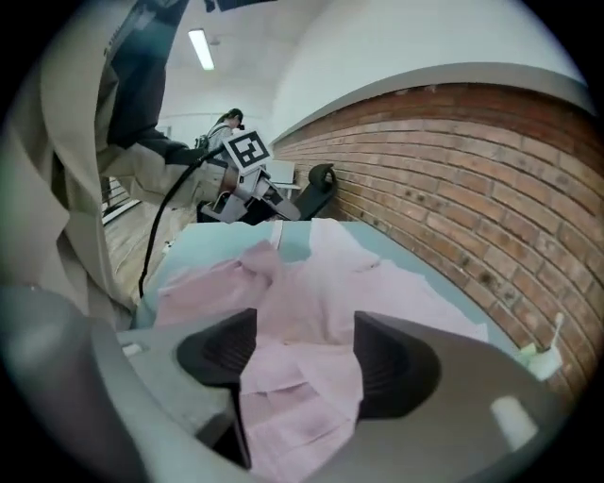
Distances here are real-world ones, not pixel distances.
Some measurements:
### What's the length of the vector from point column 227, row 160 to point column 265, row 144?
Approx. 67 millimetres

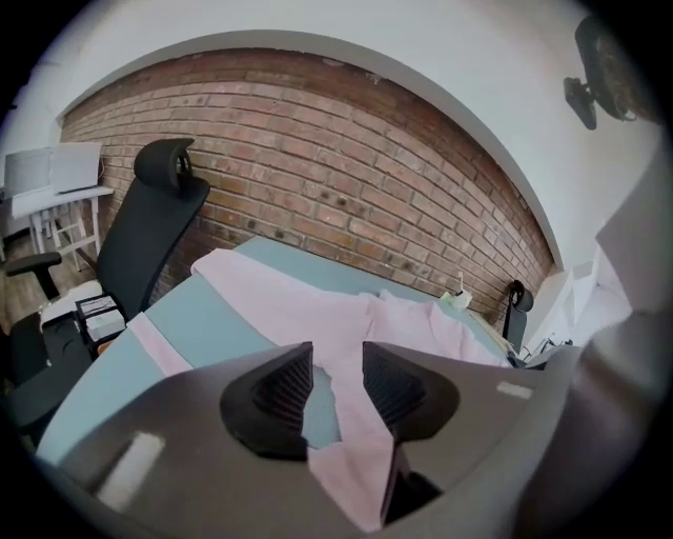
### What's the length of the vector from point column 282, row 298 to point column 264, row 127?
Approx. 546 millimetres

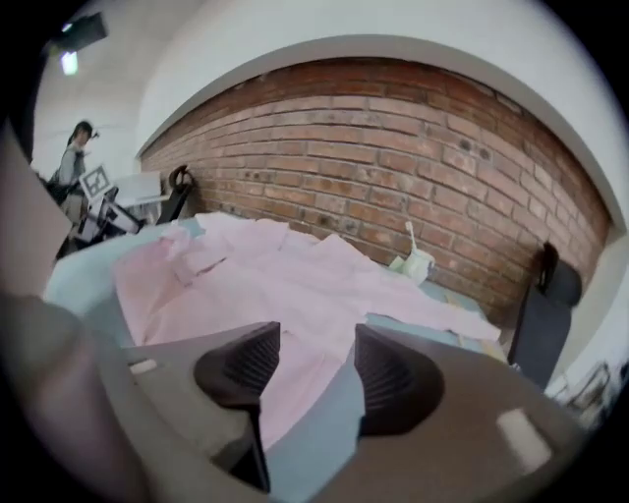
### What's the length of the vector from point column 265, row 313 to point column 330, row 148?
Approx. 504 millimetres

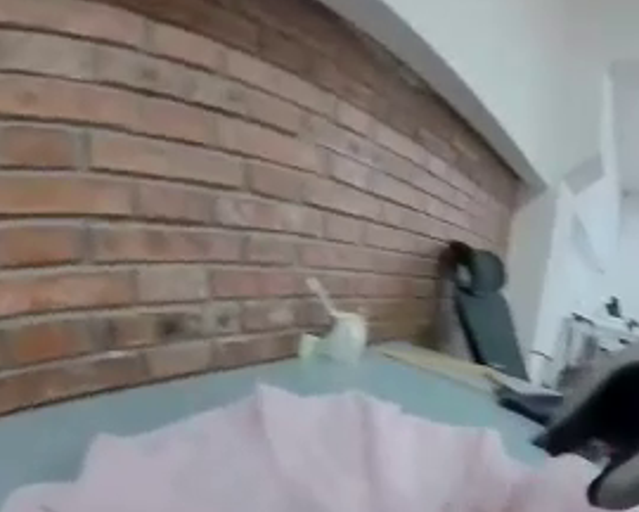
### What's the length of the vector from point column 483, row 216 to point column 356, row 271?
Approx. 755 millimetres

